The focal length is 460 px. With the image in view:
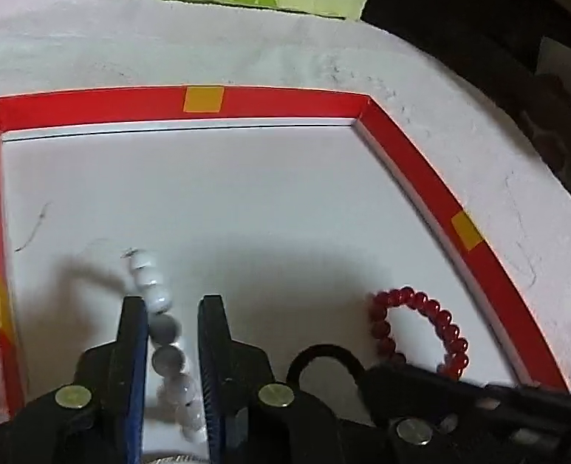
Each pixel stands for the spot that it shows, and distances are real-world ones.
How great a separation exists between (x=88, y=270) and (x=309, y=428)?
5.68 inches

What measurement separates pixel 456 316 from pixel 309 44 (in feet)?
1.096

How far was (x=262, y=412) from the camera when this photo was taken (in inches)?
3.07

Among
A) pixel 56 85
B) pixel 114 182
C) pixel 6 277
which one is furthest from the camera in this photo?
pixel 56 85

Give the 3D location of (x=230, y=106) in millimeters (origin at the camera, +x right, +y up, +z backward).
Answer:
(-34, 80, -281)

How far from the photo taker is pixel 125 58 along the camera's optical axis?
1.049ft

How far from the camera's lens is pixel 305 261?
238 millimetres

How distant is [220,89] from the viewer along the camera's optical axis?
27.0 cm

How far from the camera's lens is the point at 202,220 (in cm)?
22.8

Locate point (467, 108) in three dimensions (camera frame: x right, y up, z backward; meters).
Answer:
(0.233, 0.144, -0.519)

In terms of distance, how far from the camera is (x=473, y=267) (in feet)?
0.922

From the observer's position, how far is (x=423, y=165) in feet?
1.008

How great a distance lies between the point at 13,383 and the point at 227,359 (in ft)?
0.289

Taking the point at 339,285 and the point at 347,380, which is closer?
the point at 347,380

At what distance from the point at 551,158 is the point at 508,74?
178mm

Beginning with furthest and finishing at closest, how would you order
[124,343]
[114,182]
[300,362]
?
[114,182] → [300,362] → [124,343]

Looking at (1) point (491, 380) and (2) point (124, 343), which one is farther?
(1) point (491, 380)

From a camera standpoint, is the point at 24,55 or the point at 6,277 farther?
the point at 24,55

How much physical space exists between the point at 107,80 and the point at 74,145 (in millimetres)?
92

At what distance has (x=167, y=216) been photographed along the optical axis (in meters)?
0.222

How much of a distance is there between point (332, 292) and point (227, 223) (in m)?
0.065

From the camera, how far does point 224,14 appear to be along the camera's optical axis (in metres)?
0.447

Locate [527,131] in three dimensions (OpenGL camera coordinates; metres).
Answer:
(0.494, 0.179, -0.800)
